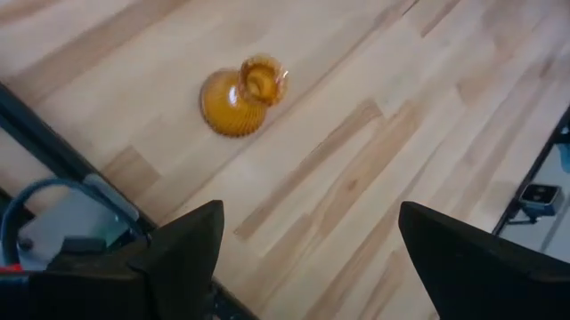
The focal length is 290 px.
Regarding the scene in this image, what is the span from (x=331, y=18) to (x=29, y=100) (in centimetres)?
29.2

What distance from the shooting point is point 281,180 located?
12.36 inches

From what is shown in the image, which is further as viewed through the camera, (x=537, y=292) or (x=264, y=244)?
(x=264, y=244)

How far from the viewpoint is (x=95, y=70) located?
0.237 meters

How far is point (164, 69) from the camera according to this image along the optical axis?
0.258 metres

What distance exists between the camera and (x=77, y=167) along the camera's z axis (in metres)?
0.230

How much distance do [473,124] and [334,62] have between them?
0.834 ft

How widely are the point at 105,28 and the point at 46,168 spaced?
12.3 centimetres

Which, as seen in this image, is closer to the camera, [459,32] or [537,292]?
[537,292]

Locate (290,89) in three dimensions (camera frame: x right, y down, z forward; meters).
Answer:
(0.004, -0.079, 0.308)

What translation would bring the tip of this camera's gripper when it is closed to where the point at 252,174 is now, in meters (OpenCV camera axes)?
(-0.046, -0.007, 0.190)

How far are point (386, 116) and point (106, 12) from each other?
1.013 feet

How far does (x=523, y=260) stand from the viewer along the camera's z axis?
0.206ft

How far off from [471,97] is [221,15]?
0.369m

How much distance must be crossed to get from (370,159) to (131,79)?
10.70 inches

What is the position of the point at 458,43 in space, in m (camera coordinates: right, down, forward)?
(0.240, -0.169, 0.402)

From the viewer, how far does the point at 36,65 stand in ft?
0.728

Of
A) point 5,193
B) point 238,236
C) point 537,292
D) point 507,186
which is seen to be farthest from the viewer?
point 507,186

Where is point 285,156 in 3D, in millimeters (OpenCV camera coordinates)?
(-2, -7, 313)

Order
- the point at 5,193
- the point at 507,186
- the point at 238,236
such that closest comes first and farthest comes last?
the point at 5,193 < the point at 238,236 < the point at 507,186

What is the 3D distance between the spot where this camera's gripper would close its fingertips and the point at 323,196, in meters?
0.230

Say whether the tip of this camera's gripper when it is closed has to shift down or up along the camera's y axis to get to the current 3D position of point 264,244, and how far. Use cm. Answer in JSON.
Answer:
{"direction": "down", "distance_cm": 6.9}

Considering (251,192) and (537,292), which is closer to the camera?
(537,292)

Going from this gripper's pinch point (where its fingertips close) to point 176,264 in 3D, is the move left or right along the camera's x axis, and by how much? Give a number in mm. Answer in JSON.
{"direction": "left", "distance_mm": 37}

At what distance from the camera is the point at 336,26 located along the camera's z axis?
0.323 meters

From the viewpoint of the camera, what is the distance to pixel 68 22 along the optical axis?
8.94 inches

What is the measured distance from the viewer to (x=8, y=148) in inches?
8.28
